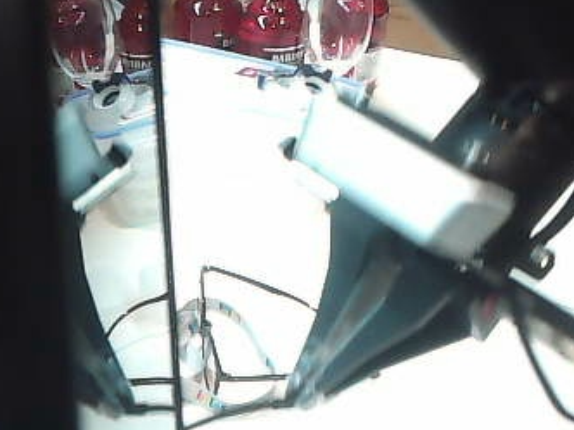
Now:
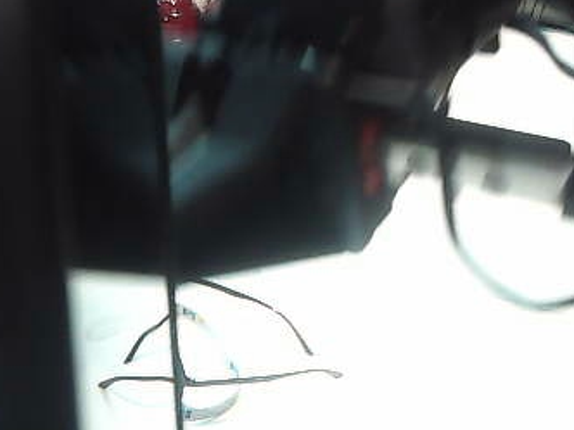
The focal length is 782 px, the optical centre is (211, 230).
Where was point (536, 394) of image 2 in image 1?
out of view
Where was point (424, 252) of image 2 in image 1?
hidden
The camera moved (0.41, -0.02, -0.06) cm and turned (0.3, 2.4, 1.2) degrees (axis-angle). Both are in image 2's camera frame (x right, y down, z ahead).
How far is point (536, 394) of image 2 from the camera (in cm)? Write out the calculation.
Same point in image 1: out of view, so can't triangulate
Depth ≈ 64.0 cm
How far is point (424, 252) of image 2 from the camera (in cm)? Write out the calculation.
Same point in image 1: hidden, so can't triangulate
Depth ≈ 80.5 cm
